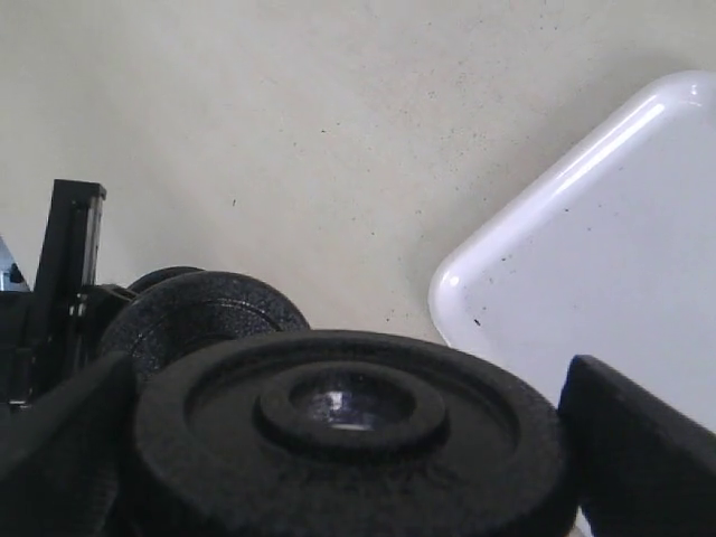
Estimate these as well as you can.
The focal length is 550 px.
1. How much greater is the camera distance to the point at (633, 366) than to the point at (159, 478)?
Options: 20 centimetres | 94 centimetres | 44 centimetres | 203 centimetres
20 centimetres
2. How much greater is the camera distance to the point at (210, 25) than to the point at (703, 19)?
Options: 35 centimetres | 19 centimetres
19 centimetres
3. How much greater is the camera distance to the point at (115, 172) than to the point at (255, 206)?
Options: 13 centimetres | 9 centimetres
9 centimetres
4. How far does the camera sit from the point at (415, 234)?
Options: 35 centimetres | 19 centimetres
35 centimetres
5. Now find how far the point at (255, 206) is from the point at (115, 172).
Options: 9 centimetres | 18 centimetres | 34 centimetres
18 centimetres
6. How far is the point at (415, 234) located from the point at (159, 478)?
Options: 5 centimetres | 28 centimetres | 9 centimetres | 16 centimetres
28 centimetres
